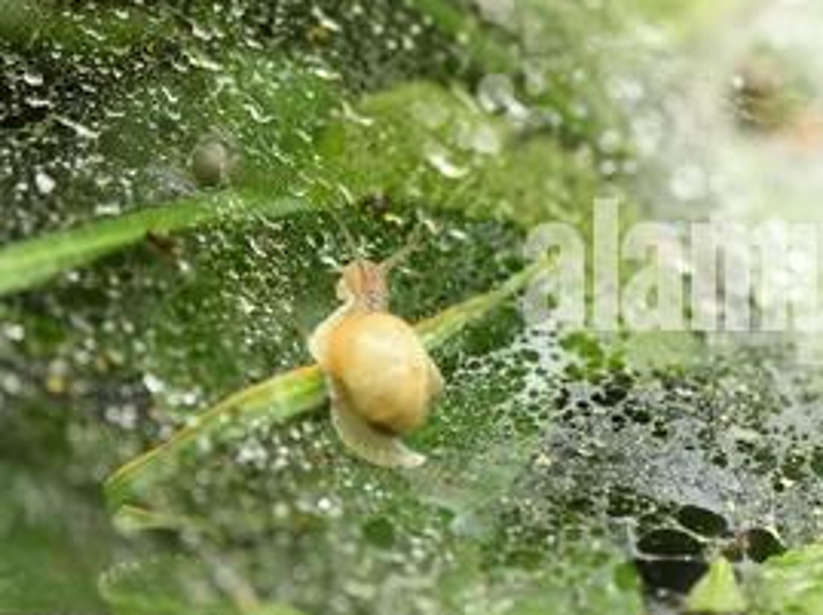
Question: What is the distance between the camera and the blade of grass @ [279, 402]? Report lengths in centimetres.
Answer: 19.7 cm.

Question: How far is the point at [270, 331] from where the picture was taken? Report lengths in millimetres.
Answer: 206 mm.

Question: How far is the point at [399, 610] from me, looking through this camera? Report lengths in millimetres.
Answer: 181 mm.

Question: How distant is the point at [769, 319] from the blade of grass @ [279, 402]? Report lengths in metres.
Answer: 0.062 m.

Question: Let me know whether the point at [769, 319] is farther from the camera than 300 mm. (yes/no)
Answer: No.

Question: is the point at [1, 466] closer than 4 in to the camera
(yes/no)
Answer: No.

